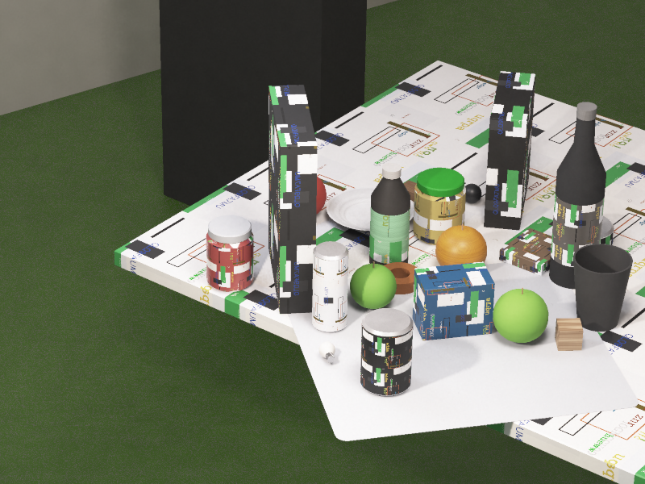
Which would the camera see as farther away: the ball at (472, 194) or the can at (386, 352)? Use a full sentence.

Checking the ball at (472, 194) against the can at (386, 352), the farther from the camera turns out to be the ball.

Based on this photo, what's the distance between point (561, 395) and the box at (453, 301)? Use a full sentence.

From point (561, 395) to the box at (453, 301) it is 0.22 m.

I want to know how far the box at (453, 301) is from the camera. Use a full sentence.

In this image, the depth of the box at (453, 301) is roughly 3.45 m.

